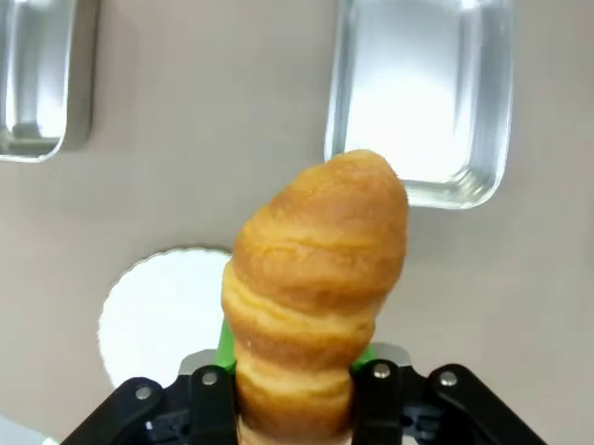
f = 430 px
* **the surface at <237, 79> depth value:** 13.2 inches
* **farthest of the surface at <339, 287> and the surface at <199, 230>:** the surface at <199, 230>
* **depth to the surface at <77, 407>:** 17.2 inches
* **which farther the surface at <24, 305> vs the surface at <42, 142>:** the surface at <24, 305>
